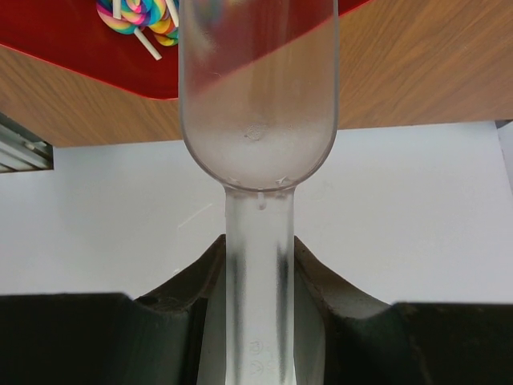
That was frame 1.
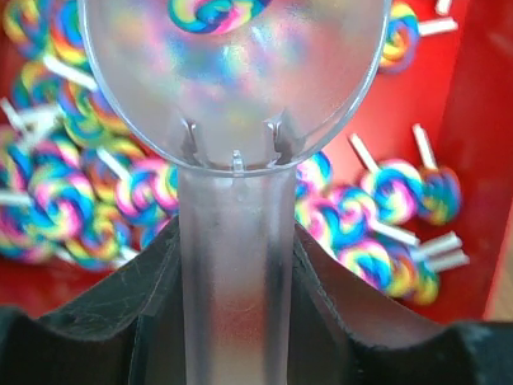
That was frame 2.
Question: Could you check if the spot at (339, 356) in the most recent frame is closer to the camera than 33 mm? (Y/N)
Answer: N

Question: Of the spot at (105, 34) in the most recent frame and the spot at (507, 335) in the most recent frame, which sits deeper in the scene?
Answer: The spot at (105, 34) in the most recent frame, by depth.

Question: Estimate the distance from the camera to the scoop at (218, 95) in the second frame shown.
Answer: Approximately 99 mm.

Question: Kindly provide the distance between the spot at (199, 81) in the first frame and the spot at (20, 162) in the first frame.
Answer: Roughly 440 mm.

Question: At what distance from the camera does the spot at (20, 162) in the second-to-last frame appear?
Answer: The spot at (20, 162) in the second-to-last frame sits about 412 mm away.

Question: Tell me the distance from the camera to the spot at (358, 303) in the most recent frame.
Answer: Looks like 87 mm.

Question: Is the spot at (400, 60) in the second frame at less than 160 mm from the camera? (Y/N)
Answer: N

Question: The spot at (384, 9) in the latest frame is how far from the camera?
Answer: Its depth is about 97 mm.

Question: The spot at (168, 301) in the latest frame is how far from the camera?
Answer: It's 90 mm away.

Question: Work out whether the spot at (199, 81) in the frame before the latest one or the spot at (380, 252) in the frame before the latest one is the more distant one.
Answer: The spot at (380, 252) in the frame before the latest one, I'd say.

